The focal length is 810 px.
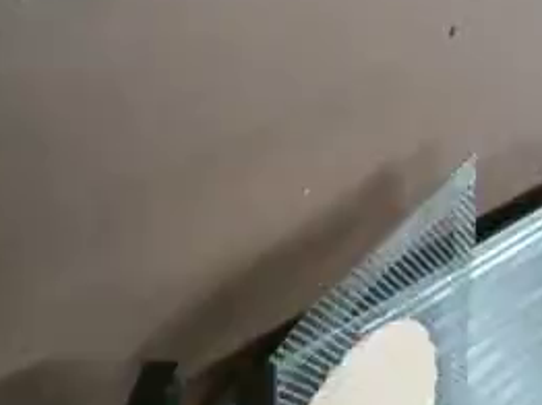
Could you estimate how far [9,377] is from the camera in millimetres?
160

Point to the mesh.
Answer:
(416, 244)

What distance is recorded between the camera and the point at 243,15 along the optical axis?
18.3 centimetres

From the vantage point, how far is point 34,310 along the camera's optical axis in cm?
16.1

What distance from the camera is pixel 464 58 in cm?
25.1

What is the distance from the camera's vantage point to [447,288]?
0.244 meters

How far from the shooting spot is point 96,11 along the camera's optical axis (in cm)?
15.6

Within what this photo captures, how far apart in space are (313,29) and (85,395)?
0.335ft

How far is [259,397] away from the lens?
136 millimetres

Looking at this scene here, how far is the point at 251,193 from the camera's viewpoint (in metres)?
0.197

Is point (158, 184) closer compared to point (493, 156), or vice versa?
point (158, 184)

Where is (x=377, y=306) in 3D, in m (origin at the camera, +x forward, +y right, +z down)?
(0.218, 0.028, 0.028)

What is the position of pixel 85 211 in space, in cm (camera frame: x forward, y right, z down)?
(16.5, -3.8, 0.2)

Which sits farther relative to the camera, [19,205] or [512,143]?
[512,143]

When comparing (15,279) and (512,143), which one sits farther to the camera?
(512,143)

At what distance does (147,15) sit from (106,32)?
11 mm

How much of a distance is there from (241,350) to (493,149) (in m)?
0.121

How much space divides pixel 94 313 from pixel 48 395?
0.062 ft
